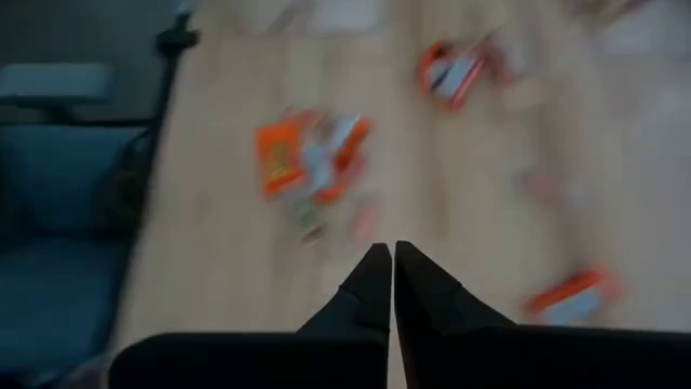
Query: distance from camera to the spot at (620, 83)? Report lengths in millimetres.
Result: It's 425 millimetres away.
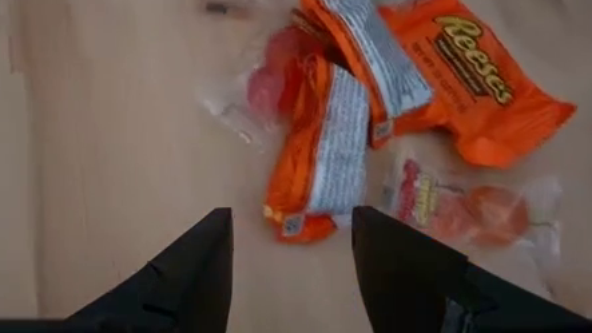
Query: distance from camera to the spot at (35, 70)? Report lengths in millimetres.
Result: It's 151 millimetres away.
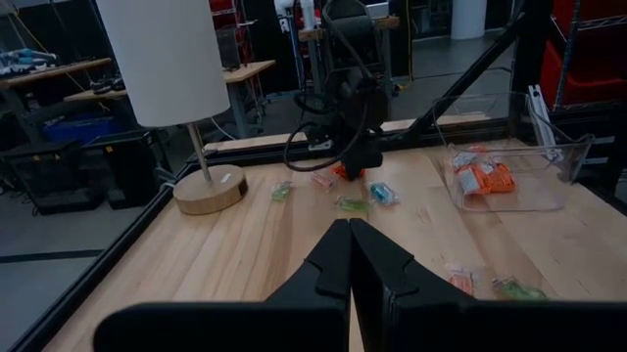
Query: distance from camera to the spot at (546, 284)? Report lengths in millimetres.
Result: It's 340 millimetres away.
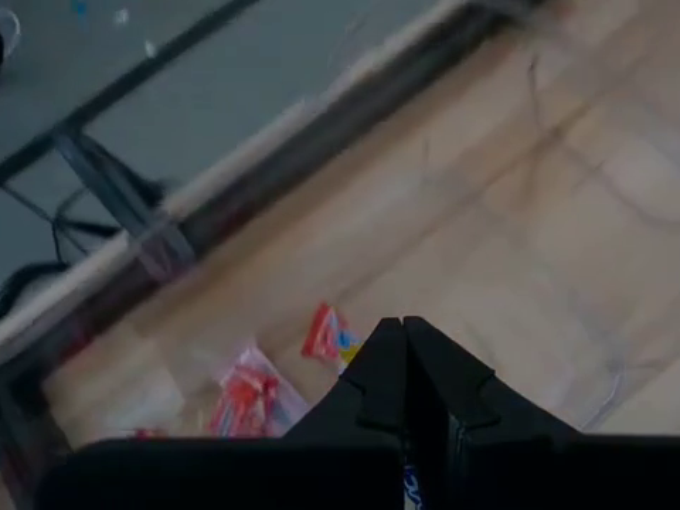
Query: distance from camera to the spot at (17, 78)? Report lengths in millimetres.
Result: It's 1423 millimetres away.
